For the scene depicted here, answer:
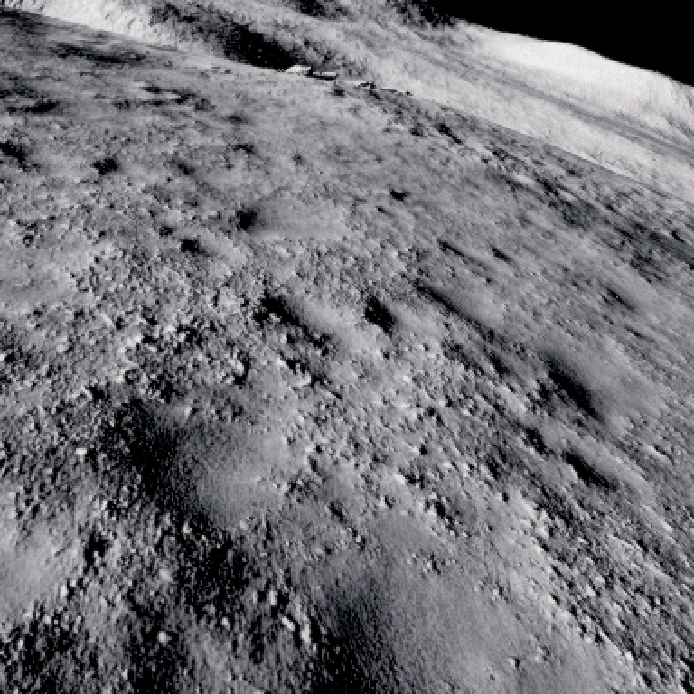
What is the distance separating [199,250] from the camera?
19.0 ft

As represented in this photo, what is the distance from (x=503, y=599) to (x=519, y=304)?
4723 mm

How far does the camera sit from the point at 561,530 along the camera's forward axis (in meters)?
3.69

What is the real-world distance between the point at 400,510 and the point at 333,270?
3453mm

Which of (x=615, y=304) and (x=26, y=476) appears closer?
(x=26, y=476)

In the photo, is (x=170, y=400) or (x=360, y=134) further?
(x=360, y=134)

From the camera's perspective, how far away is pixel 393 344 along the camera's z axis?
17.1 ft

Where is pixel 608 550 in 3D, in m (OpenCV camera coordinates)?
(1.61, 1.24, 3.66)

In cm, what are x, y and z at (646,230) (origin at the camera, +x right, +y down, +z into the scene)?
(809, -319, 1537)

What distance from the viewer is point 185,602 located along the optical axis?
2487 mm

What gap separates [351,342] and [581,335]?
11.1 ft

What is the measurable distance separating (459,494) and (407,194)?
795cm

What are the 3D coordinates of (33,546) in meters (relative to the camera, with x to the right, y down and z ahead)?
(-1.30, 0.82, 2.48)

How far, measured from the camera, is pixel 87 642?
7.29ft

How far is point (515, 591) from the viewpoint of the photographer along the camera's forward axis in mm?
3167

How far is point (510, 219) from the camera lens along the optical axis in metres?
11.5

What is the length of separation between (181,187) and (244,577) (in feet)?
18.9

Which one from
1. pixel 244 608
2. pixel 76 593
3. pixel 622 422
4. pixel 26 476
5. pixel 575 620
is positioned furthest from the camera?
pixel 622 422

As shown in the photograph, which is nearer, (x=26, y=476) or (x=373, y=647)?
(x=373, y=647)

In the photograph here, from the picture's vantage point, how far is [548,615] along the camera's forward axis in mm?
3094

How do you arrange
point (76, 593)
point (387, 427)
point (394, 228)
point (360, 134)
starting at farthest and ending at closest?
point (360, 134), point (394, 228), point (387, 427), point (76, 593)

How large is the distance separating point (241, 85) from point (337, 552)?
15.6 metres

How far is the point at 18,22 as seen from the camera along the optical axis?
14.0 metres
